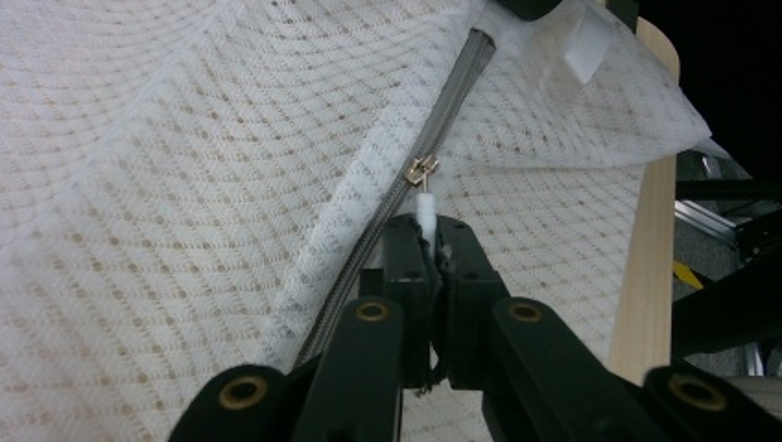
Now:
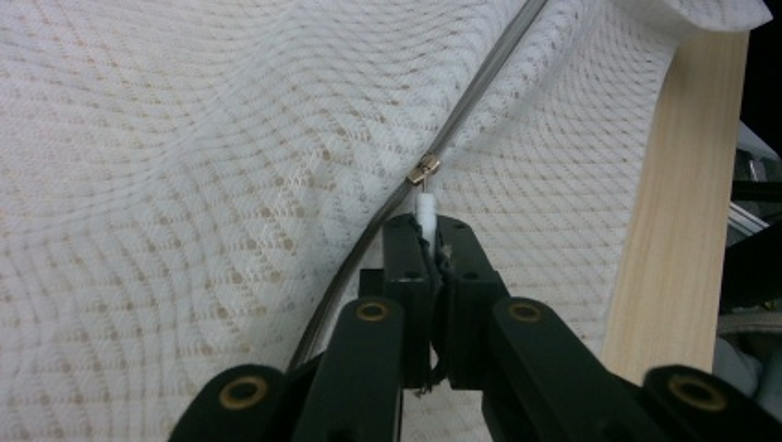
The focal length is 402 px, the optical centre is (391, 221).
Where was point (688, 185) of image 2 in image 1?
[626, 317]
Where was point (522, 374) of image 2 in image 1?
on the gripper
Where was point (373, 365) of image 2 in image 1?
on the gripper
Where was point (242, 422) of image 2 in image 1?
on the gripper
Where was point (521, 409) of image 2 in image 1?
on the gripper
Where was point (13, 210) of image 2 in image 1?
out of view
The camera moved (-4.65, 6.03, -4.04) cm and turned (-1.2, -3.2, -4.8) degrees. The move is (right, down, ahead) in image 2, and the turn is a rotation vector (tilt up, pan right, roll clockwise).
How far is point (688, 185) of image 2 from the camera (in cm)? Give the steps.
Same point in image 1: (626, 317)
Lens distortion: small
With the camera's turn undone = (626, 317) rotated by (1.2, 3.2, 4.8) degrees = (647, 332)
Shift in y = 332 − 185 = 147 px
Pixels from centre = 332 − 221 = 111 px
Depth = (focal length × move down − pixels from centre × move ahead) / shift = (402 × 6.03 − 111 × (-4.04)) / 147 = (2424.06 − (-448.44)) / 147 = 2872.5 / 147 = 19.5 cm
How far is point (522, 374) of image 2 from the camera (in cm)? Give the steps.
Same point in image 1: it moves with the camera, so can't triangulate
Depth ≈ 5.7 cm
